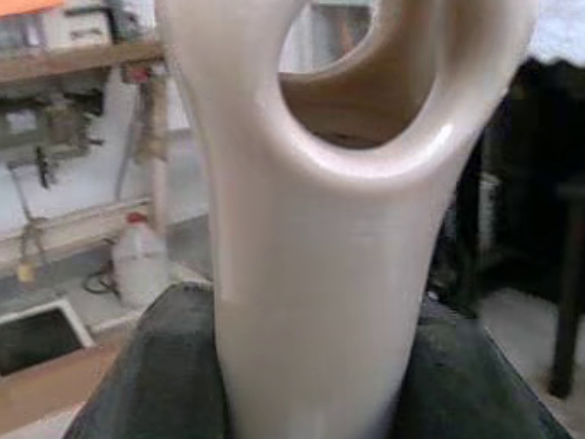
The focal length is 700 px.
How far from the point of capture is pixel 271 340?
0.217 ft

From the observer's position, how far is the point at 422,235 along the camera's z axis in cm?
6.4

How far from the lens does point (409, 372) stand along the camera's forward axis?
0.250ft

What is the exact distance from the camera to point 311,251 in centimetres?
6.1

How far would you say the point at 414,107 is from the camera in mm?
64

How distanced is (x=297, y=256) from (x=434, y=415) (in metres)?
0.023

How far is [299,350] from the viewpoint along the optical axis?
6.6 cm

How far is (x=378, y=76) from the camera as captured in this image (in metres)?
0.066

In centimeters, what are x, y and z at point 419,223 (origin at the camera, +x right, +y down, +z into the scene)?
(1.1, 0.0, 6.3)

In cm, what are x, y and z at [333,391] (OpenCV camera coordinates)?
(0.4, 1.7, 6.8)

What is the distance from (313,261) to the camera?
6.2 centimetres

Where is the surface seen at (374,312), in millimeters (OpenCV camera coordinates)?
(8, 9, 65)

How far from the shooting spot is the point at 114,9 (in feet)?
4.893
